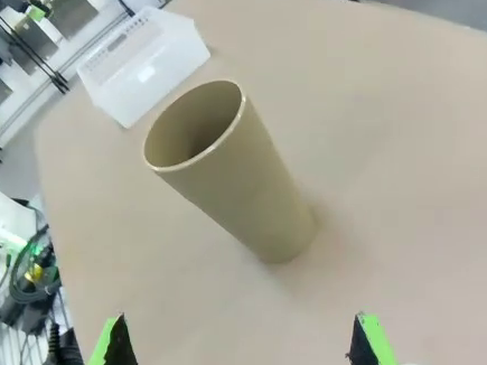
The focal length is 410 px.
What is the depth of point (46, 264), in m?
0.801
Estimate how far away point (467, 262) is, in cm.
27.9
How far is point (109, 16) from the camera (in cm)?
356.2
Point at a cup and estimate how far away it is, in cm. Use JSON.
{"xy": [225, 168], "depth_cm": 25.9}
